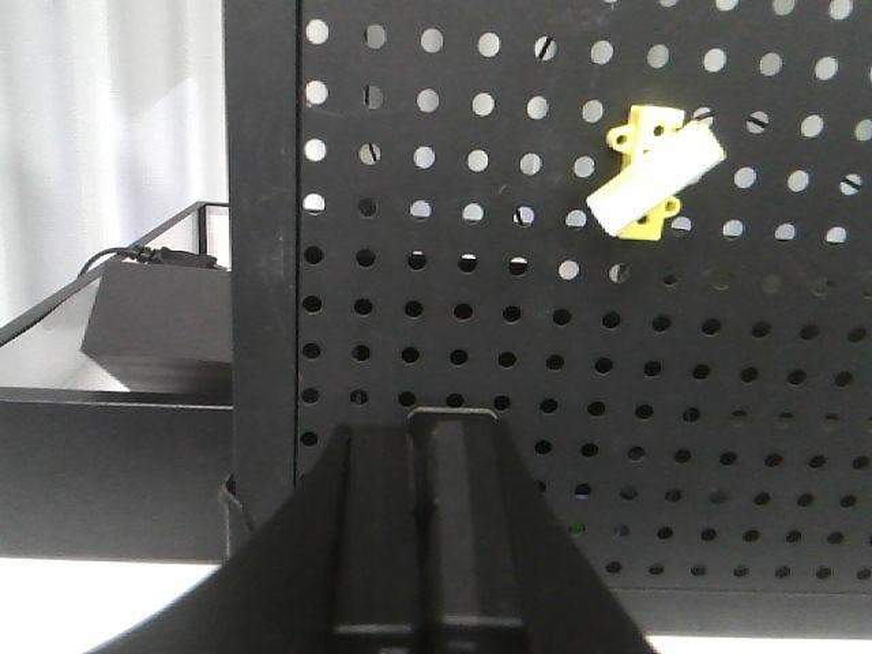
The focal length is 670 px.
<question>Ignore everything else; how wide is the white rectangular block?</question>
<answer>0.5 in.</answer>
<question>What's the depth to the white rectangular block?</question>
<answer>7.1 in.</answer>
